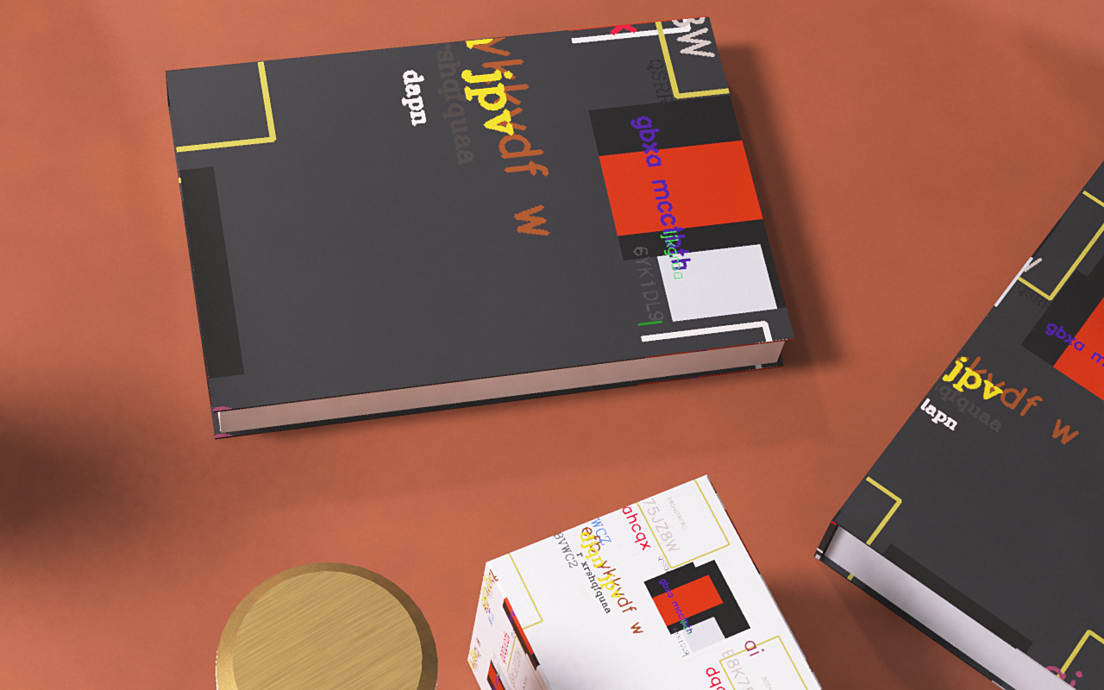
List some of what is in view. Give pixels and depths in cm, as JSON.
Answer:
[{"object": "book", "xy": [470, 224], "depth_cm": 76.7}]

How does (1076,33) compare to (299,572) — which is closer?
(299,572)

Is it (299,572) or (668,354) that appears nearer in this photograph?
(299,572)

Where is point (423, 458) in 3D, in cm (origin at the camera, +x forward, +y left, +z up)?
(74.9, 4.0, -3.5)

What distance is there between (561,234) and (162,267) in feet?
0.421

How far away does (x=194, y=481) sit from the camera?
738mm

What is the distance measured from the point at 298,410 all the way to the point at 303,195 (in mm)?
72

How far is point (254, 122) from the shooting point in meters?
0.777

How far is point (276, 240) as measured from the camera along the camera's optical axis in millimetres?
758

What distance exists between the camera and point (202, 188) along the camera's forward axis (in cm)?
76.4

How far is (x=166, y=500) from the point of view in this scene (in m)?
0.734

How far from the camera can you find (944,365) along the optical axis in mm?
783

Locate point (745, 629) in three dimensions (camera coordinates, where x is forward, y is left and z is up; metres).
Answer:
(0.650, -0.052, -0.077)

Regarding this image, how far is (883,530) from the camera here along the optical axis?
2.368ft

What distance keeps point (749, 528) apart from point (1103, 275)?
0.464ft

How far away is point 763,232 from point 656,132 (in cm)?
5.0

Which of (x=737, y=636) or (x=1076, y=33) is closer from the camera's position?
(x=737, y=636)

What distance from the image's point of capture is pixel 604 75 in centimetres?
79.9
